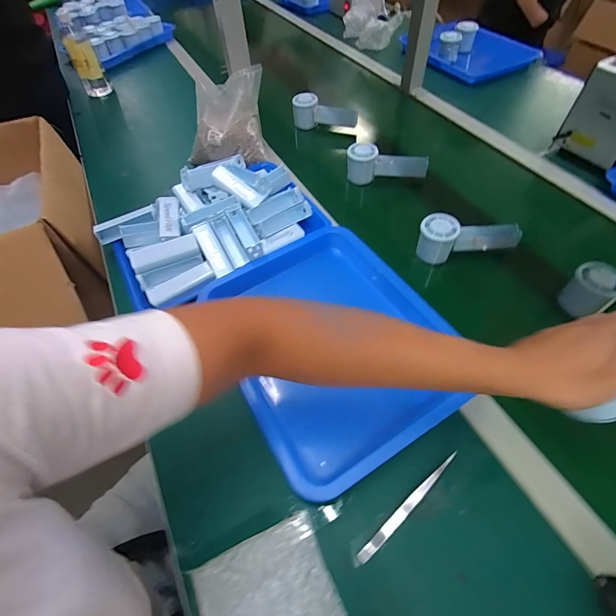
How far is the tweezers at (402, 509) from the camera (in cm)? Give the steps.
Edges: (457, 453), (355, 565)
Real span across the view ≈ 15.5 cm
Apparent span = √((457 − 355)² + (565 − 453)²) = 151 px
Focal length ≈ 350 px
Depth = focal length × real span ÷ apparent span = 350 × 15.5 ÷ 151 = 35.9 cm
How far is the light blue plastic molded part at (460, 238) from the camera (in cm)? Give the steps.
Edges: (419, 226), (519, 241)
Real span across the view ≈ 15.9 cm
Apparent span = √((519 − 419)² + (241 − 226)²) = 101 px
Depth = focal length × real span ÷ apparent span = 350 × 15.9 ÷ 101 = 55.1 cm
